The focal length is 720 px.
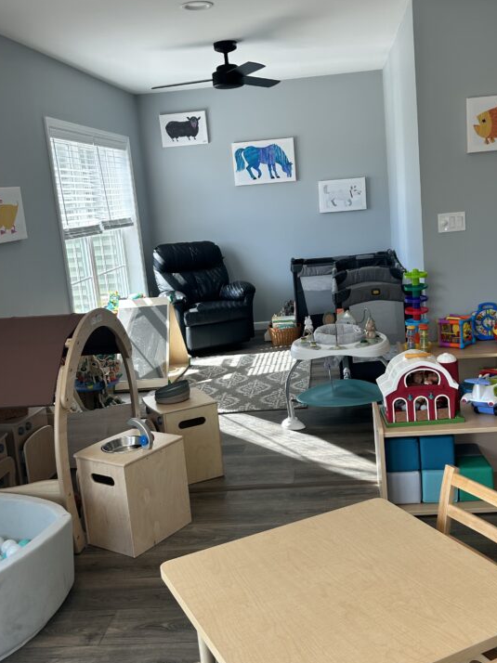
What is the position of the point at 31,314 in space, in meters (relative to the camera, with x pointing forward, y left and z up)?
(4.69, 1.40, 0.11)

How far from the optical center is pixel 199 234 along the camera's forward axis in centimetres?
785

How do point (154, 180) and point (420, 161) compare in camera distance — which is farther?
point (154, 180)

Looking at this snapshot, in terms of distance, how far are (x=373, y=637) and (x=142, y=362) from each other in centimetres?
489

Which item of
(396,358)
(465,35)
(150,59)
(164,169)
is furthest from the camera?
(164,169)

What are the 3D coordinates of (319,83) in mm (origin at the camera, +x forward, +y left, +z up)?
(7430, -737, 2585)

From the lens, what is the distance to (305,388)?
5439 mm

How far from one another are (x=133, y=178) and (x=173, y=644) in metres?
5.50

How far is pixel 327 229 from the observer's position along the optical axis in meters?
7.67

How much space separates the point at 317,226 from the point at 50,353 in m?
4.96

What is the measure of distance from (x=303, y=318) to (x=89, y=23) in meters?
3.51

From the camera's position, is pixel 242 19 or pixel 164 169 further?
pixel 164 169

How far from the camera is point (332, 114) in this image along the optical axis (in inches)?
294

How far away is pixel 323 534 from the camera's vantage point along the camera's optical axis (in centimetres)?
196

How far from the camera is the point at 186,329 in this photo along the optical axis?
692 cm

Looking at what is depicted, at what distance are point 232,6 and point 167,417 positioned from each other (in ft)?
7.91

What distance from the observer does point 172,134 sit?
7650 mm

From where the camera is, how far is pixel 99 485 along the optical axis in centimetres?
321

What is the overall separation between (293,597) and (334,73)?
6621 millimetres

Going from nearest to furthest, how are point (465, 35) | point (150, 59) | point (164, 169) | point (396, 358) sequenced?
point (396, 358) → point (465, 35) → point (150, 59) → point (164, 169)

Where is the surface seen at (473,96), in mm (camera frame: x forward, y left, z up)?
(3996, -1273, 1333)

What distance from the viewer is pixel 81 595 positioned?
114 inches
